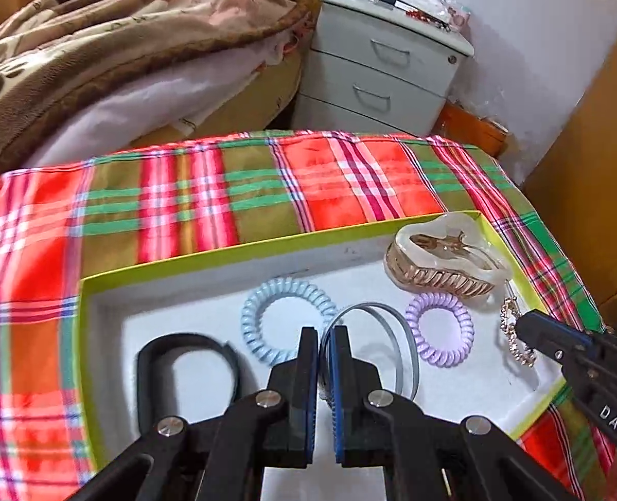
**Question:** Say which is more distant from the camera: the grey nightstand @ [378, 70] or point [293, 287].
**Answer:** grey nightstand @ [378, 70]

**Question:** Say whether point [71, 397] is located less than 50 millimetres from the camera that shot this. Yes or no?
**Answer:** no

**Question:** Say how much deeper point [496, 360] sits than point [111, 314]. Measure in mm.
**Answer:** 36

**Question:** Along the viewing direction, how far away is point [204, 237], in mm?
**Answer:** 193

